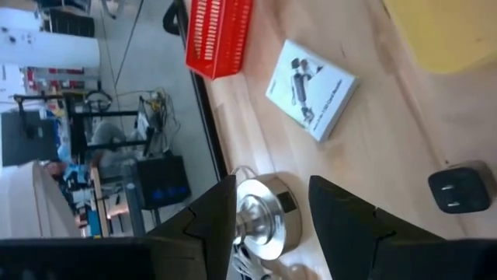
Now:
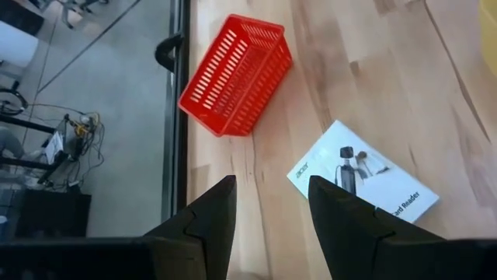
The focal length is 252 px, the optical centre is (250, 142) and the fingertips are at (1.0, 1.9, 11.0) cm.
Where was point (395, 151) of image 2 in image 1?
[330, 51]
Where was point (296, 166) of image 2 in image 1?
[269, 85]
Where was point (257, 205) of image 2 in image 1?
[257, 123]
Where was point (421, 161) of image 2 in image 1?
[348, 53]
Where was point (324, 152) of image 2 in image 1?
[283, 68]
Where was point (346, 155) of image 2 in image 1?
[296, 65]
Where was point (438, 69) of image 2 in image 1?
out of view
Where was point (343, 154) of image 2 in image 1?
[294, 65]
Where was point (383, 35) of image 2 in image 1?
out of view
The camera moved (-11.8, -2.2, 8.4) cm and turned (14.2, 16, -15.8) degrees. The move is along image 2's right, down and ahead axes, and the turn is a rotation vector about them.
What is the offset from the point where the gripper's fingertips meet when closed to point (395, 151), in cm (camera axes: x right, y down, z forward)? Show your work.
Same point in image 1: (330, 51)
Lens distortion: small
Without the rotation = (330, 51) rotated by (-14.2, -16, 15.8) degrees = (267, 133)
Parallax in x = 267 - 395 = -128 px
Pixels from centre = 267 - 250 = 17 px
Depth = (focal length * move right - pixels from centre * move ahead) / parallax = (252 * (-11.8) - 17 * 8.4) / (-128) = (-2973.6 - 142.8) / (-128) = -3116.4 / (-128) = 24.3 cm
Right of the camera = (x - centre x) * depth / focal length = (395 - 250) * 24.3 / 252 = 14.0 cm
Down from the camera = (y - centre y) * depth / focal length = (151 - 142) * 24.3 / 252 = 0.9 cm
Offset = (right, down, depth) - fingertips = (14.0, 0.9, 24.3) - (1.0, 1.9, 11.0) = (13.0, -1.0, 13.3) cm
Between the fingers? no
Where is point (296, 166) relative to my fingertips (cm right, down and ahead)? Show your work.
Same point in image 1: (269, 85)
Lens distortion: small
Without the rotation = (269, 85) rotated by (-14.2, -16, 15.8) degrees = (205, 145)
Parallax in x = 205 - 296 = -91 px
Pixels from centre = 205 - 250 = -45 px
Depth = (focal length * move right - pixels from centre * move ahead) / parallax = (252 * (-11.8) - (-45) * 8.4) / (-91) = (-2973.6 - (-378)) / (-91) = -2595.6 / (-91) = 28.5 cm
Right of the camera = (x - centre x) * depth / focal length = (296 - 250) * 28.5 / 252 = 5.2 cm
Down from the camera = (y - centre y) * depth / focal length = (166 - 142) * 28.5 / 252 = 2.7 cm
Offset = (right, down, depth) - fingertips = (5.2, 2.7, 28.5) - (1.0, 1.9, 11.0) = (4.2, 0.8, 17.5) cm
Between the fingers? no
